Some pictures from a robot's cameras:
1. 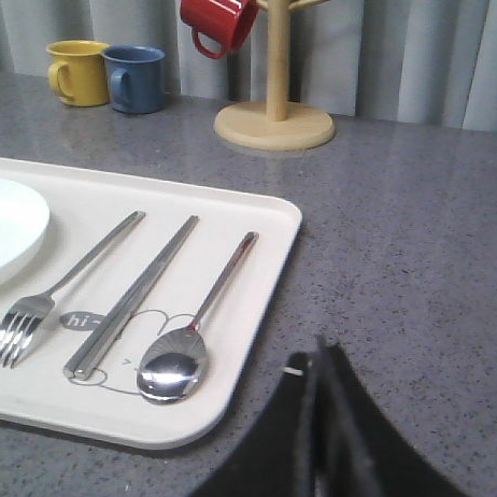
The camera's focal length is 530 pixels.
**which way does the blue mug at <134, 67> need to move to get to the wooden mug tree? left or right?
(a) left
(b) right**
(b) right

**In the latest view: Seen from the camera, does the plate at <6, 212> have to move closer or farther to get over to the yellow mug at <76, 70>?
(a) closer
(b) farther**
(b) farther

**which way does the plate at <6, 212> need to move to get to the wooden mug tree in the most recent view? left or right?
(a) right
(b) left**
(a) right

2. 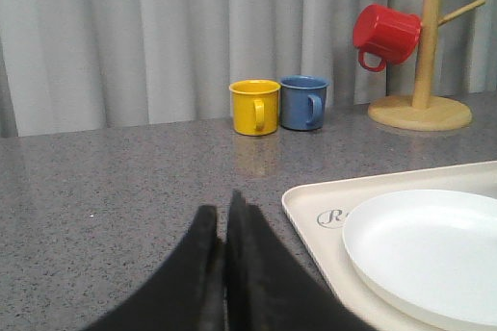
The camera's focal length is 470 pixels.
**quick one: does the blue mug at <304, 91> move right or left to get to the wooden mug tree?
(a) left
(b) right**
(b) right

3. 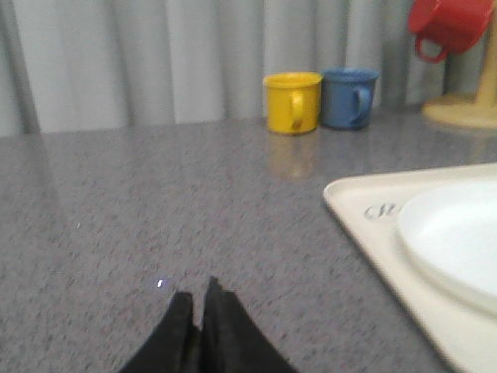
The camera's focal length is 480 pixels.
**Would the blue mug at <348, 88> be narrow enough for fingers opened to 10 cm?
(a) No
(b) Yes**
(b) Yes

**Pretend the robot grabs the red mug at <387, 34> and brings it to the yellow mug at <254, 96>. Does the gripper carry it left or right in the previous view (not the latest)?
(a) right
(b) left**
(b) left

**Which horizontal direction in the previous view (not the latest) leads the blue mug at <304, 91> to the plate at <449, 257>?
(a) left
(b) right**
(b) right

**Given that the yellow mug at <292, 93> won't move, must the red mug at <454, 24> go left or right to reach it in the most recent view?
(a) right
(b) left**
(b) left

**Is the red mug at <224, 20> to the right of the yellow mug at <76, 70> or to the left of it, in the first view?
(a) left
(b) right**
(b) right

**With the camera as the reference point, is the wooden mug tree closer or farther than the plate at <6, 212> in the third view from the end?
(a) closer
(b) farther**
(b) farther

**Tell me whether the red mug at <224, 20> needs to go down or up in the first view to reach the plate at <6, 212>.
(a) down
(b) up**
(a) down

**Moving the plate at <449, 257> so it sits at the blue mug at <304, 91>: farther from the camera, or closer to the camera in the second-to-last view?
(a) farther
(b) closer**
(a) farther

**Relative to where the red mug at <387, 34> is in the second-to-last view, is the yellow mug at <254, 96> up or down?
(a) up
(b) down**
(b) down

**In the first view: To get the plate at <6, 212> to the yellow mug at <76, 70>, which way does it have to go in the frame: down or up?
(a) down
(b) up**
(b) up

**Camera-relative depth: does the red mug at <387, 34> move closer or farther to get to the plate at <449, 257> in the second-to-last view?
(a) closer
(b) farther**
(a) closer

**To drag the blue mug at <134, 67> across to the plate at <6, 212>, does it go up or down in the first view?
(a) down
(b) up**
(a) down

